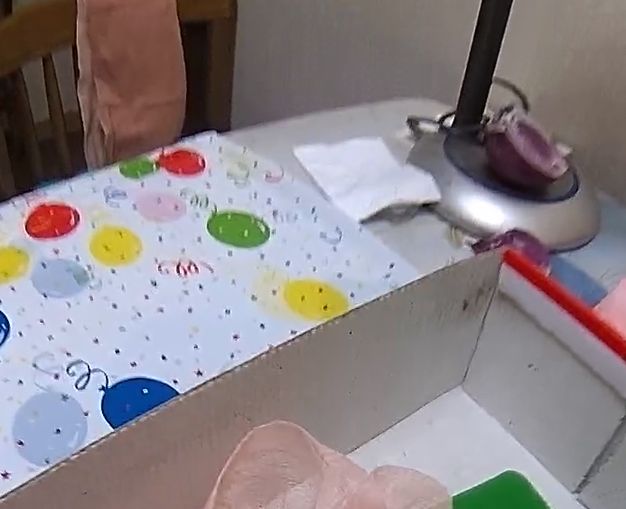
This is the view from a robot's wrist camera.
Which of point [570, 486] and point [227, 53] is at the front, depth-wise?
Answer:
Point [570, 486]
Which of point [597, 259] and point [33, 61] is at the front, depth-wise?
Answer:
Point [597, 259]
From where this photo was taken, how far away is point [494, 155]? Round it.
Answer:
Approximately 52 centimeters
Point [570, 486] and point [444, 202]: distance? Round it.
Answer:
Approximately 26 centimeters
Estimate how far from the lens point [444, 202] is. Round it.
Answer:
Approximately 53 centimeters
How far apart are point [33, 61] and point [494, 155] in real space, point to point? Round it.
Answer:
Approximately 70 centimeters
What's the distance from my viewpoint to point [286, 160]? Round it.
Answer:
Approximately 58 centimeters
